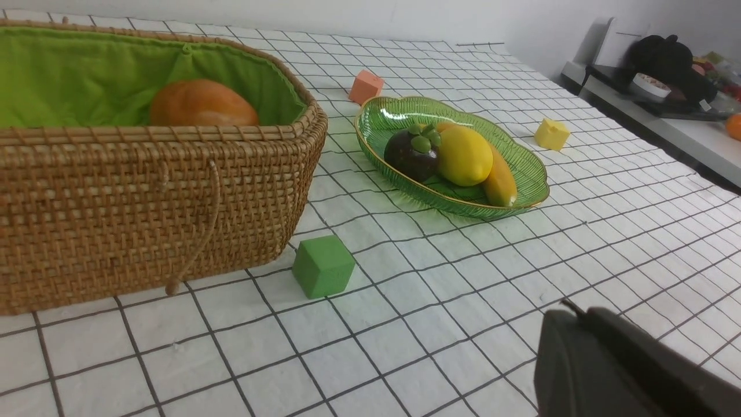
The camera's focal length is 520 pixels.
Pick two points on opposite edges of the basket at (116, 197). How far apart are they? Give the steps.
Physical size ~ 20.7 cm
Edge pixels: (164, 34), (164, 286)
Size in the image = 286 - 34 = 252 px
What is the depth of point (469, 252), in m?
0.556
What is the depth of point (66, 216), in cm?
31.1
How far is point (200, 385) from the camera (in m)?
0.344
